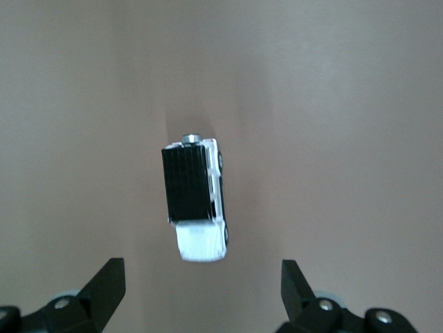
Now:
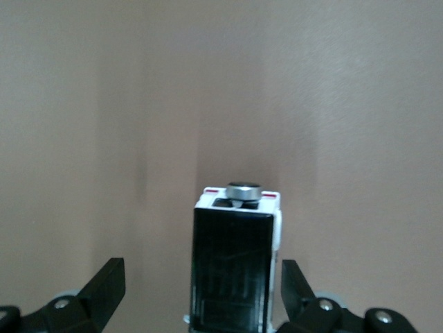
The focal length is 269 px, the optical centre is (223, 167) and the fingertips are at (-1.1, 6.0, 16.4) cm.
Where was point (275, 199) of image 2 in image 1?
[211, 142]
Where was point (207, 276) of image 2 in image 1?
[173, 186]
